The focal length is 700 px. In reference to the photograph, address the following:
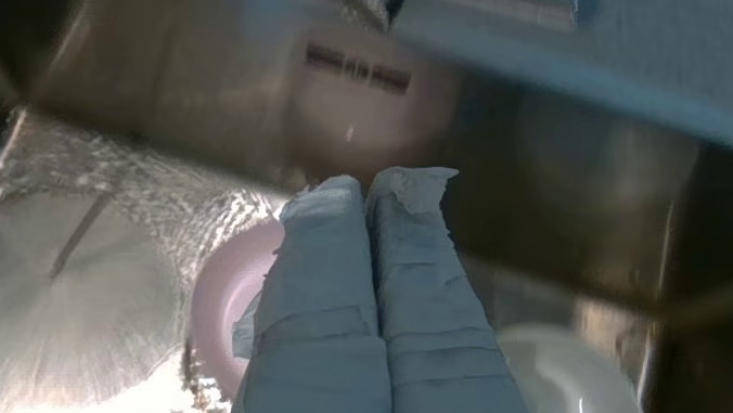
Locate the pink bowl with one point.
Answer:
(233, 309)

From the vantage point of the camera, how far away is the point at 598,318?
1.545 ft

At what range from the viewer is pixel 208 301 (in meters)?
0.436

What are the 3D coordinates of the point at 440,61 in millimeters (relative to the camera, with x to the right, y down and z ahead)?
(30, -60, 299)

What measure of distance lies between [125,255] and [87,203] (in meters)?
0.047

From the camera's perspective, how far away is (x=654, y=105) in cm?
29.4

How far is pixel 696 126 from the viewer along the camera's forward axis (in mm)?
295

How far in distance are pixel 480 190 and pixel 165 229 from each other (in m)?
0.216

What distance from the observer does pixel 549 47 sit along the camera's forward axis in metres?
0.292

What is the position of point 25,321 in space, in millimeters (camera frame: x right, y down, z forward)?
(-227, 76, 439)

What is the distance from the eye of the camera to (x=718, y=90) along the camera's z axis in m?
0.294

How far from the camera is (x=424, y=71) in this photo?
309 mm

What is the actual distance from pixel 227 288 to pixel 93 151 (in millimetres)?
145

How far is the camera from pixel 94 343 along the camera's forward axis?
0.439m

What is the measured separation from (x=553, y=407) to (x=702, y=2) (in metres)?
0.251
